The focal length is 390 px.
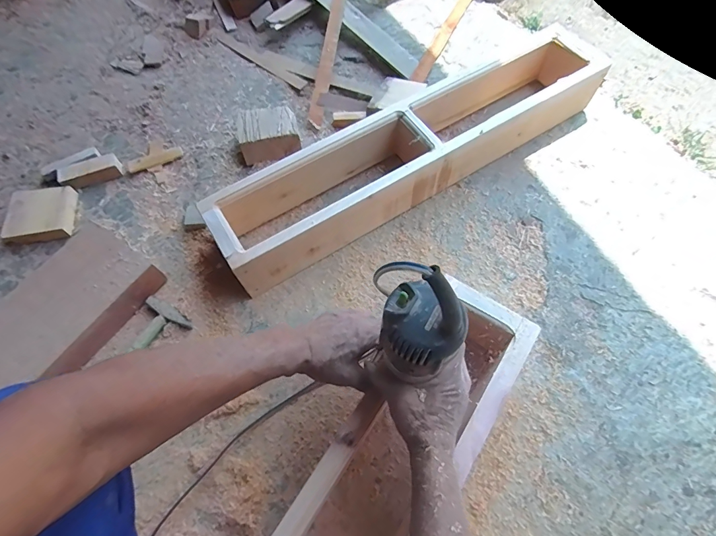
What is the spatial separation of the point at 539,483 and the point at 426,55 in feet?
2.94

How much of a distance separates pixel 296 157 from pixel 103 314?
1.332 feet

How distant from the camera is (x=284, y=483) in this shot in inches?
21.73

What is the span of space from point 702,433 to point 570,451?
0.20 m

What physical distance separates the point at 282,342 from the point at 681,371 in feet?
2.03

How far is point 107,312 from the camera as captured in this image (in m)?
0.62

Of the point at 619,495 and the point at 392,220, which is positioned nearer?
the point at 619,495

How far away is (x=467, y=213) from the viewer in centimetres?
74.0

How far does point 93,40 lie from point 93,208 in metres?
0.53

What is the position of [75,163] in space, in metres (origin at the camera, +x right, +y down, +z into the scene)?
(-0.580, -0.215, 0.792)

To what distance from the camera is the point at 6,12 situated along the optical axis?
103.1 cm

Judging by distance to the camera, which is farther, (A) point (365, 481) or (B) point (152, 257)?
(B) point (152, 257)

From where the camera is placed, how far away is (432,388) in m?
0.42

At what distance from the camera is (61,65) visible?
3.171 feet

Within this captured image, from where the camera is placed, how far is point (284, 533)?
43.5 cm

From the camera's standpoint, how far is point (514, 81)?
0.84 m

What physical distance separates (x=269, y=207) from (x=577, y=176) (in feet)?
1.98

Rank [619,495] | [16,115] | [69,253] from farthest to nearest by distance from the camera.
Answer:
1. [16,115]
2. [69,253]
3. [619,495]

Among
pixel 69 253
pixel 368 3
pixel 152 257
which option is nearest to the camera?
pixel 69 253

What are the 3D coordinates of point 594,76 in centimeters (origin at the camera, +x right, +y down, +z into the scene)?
(45.5, -36.9, 74.2)

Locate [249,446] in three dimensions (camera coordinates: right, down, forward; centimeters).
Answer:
(-16.0, 26.4, 57.0)

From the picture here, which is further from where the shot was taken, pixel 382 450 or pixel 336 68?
pixel 336 68

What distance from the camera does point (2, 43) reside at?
0.98 meters
